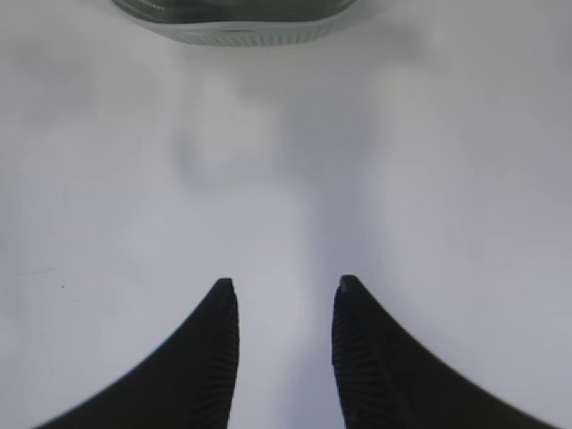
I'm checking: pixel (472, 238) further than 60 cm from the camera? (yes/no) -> no
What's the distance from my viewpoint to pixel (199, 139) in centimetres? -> 32.5 cm
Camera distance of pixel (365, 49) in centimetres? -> 31.7 cm
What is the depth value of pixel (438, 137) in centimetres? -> 32.2 cm
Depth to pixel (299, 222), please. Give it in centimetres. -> 33.0 cm
